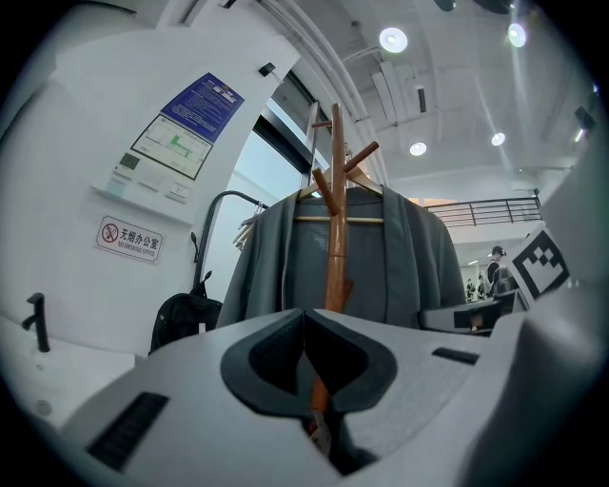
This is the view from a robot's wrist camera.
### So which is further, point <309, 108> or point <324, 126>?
Of point <309, 108> and point <324, 126>, the more remote from the camera is point <309, 108>.

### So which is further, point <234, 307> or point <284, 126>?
Of point <234, 307> and point <284, 126>, the more remote from the camera is point <284, 126>.

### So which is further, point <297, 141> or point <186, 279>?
Of point <297, 141> and point <186, 279>, the more remote from the camera is point <297, 141>.

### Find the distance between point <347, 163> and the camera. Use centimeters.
The z-distance from the camera to point <347, 163> is 28.6cm.

